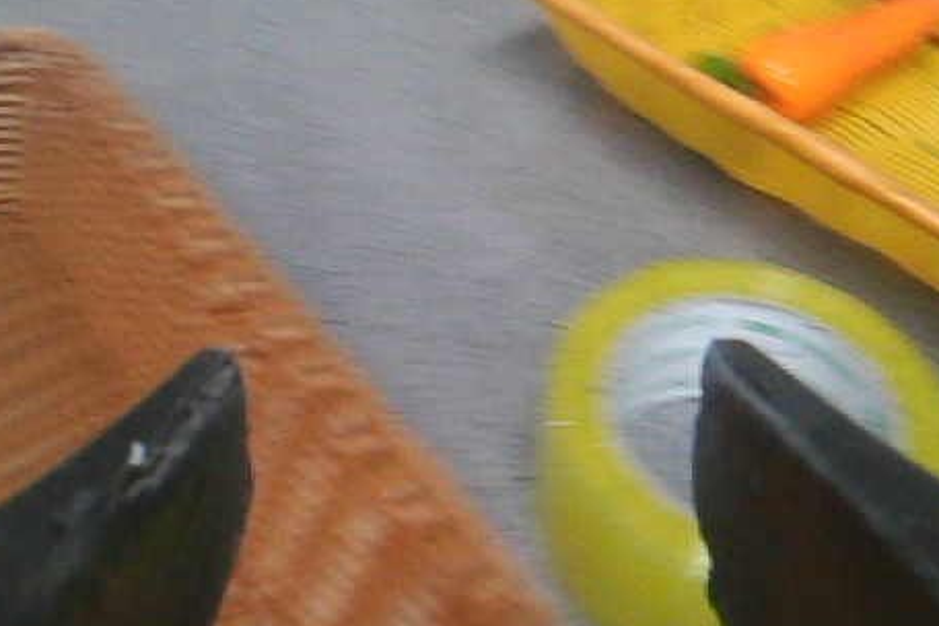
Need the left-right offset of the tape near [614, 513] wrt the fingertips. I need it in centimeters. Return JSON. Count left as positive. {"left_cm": -4}
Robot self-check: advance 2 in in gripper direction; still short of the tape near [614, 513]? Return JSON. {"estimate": true}
